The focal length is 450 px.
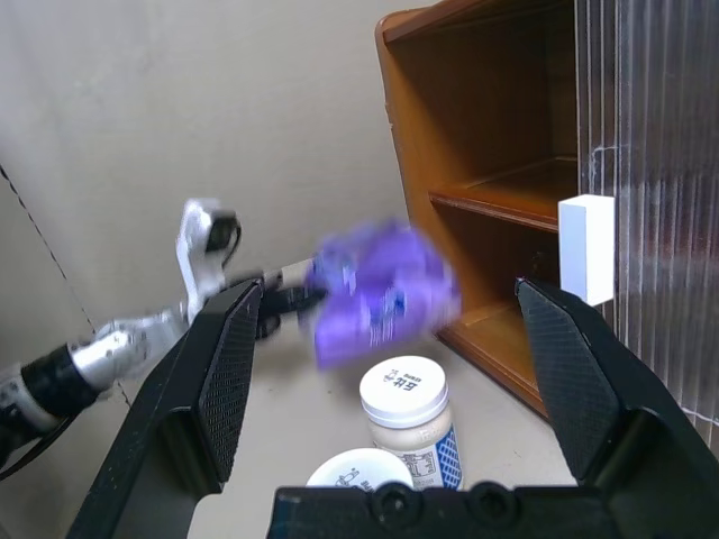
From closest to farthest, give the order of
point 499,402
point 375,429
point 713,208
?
point 713,208
point 375,429
point 499,402

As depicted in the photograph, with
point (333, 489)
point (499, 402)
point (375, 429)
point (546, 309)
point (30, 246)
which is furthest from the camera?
point (30, 246)

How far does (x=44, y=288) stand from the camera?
85.5 cm

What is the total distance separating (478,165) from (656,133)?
0.219 meters

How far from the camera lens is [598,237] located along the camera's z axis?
0.698 feet

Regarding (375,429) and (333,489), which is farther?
(375,429)

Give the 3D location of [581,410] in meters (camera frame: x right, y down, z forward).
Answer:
(0.041, 0.025, 0.078)

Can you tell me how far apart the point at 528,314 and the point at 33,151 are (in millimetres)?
959

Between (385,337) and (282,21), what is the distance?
73.1 cm

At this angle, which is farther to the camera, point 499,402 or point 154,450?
point 499,402

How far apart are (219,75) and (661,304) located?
825 mm

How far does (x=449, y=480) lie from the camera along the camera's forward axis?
27.0 centimetres

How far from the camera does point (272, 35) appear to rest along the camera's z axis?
32.34 inches

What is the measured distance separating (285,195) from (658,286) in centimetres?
77.0

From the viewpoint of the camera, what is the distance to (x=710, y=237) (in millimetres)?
178

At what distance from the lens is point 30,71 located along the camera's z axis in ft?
2.510

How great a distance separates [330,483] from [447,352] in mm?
237

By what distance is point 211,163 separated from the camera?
859mm

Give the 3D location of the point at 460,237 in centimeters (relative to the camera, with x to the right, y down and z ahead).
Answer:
(9.9, -2.9, 41.3)

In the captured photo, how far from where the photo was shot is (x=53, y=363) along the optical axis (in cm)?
37.5

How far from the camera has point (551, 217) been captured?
265 millimetres

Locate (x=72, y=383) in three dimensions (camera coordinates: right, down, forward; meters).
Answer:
(-0.240, 0.098, 0.372)

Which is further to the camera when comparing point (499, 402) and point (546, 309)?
point (499, 402)
